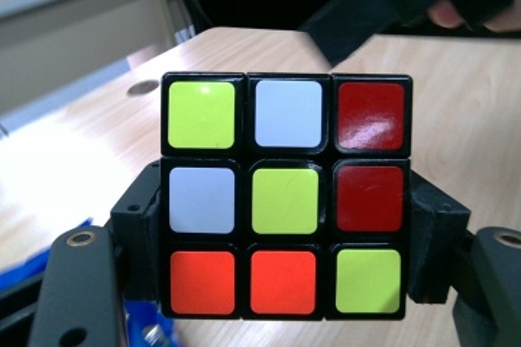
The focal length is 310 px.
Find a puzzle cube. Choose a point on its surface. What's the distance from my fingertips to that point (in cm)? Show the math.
Where the fingertips would meet: pixel (268, 191), depth ≈ 11.2 cm
Puzzle cube: pixel (285, 195), depth ≈ 7.7 cm
Ahead = object depth − fingertip depth = 7.7 − 11.2 = -3.5 cm
Right of the fingertips ≈ 0.1 cm
Down from the fingertips ≈ -0.1 cm
Distance = √(ahead² + right² + down²) = √((-3.5)² + 0.1² + (-0.1)²) = 3.5 cm
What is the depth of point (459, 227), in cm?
7.0
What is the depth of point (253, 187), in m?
0.08
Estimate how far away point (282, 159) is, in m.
0.08
